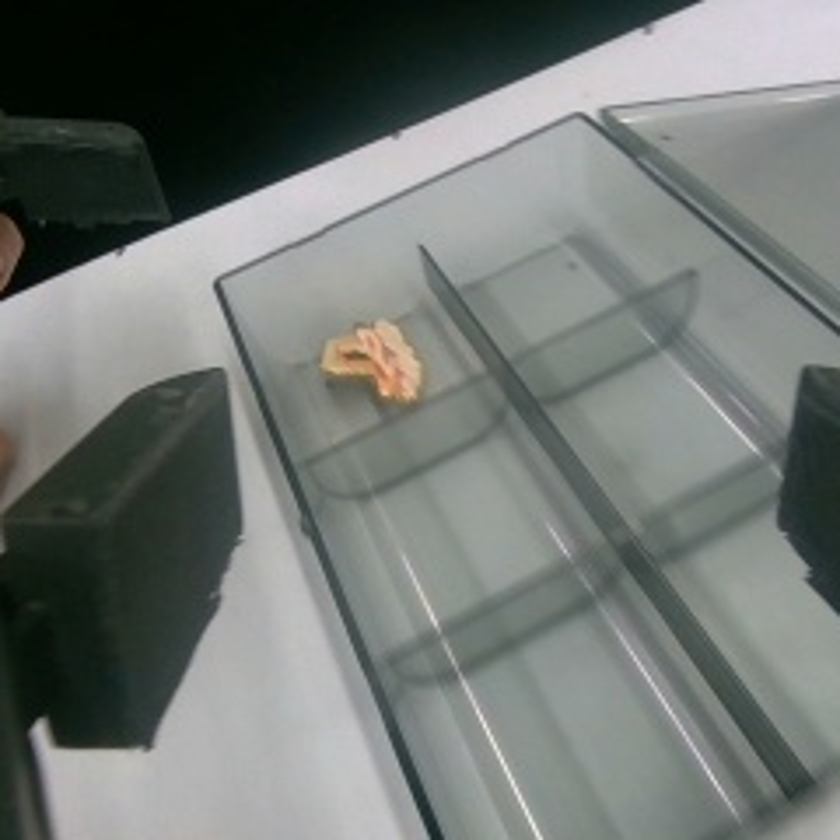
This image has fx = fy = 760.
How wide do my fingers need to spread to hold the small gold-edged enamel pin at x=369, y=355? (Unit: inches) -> Somewhere near 1 in.
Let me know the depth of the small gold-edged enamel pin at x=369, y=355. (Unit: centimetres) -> About 24 cm.
